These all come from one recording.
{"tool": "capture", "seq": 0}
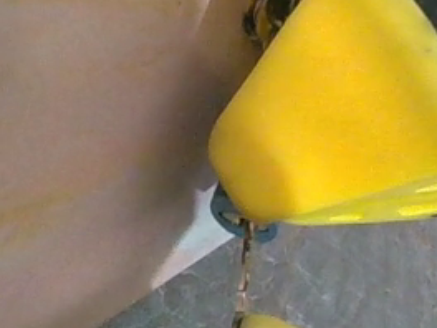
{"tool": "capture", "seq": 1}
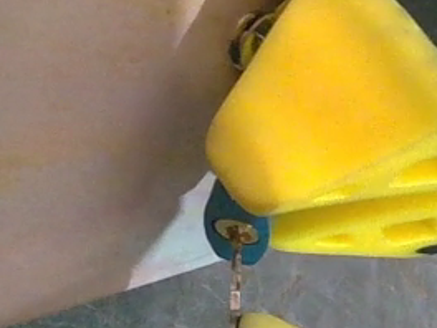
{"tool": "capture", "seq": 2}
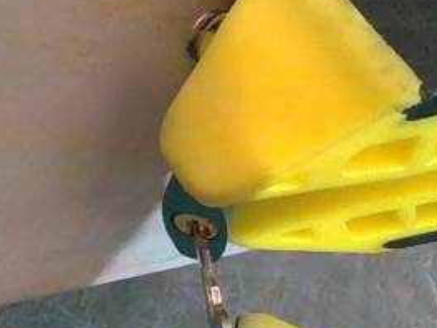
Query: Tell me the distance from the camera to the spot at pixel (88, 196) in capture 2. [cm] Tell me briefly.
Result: That's 12.1 cm.
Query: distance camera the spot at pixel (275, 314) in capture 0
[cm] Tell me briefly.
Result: Approximately 27.1 cm.
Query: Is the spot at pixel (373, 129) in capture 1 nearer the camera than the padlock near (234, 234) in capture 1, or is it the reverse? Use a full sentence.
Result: The spot at pixel (373, 129) in capture 1 is nearer the lens.
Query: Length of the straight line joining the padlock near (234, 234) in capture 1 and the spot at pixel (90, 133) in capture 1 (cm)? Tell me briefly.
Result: It's about 2.9 cm.
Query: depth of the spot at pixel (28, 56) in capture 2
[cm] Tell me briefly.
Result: The depth is 9.7 cm.
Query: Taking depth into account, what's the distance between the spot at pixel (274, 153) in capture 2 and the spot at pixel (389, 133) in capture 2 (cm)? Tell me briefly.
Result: About 1.6 cm apart.
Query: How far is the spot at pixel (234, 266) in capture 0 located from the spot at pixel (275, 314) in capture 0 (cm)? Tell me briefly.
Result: Around 2.6 cm, point to point.
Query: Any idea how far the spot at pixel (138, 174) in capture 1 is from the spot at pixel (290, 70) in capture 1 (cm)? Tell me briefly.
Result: Estimated: 3.5 cm.
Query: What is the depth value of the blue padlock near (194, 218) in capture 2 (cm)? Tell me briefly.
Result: 11.0 cm.
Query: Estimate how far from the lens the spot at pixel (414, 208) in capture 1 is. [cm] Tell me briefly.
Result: 11.2 cm from the camera.
